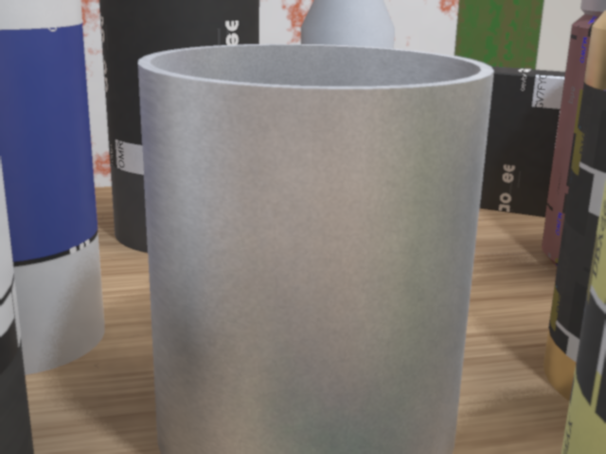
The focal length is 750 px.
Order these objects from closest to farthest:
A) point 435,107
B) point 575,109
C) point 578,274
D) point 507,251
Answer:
point 435,107, point 578,274, point 575,109, point 507,251

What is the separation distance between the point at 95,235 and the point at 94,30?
0.547 metres

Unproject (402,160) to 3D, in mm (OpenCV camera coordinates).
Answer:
(22, -15, 162)

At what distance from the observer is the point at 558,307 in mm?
251

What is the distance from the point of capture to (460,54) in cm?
224.6

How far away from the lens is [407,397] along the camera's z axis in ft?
0.609

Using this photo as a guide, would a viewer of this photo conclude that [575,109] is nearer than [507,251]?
Yes

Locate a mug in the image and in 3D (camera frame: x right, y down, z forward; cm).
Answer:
[311, 245], at (0.2, 0.4, 16.5)

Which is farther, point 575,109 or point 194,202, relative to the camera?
point 575,109

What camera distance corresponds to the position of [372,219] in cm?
16.4

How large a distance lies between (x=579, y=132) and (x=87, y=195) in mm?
165

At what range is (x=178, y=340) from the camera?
18.9cm

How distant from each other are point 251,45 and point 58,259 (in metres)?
0.096

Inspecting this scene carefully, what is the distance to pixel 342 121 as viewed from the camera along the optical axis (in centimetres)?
15.6

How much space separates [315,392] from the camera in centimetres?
17.7

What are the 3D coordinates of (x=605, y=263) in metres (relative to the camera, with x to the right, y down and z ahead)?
(0.062, 0.007, 0.152)

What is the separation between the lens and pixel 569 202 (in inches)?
9.57

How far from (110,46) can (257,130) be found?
21.1cm
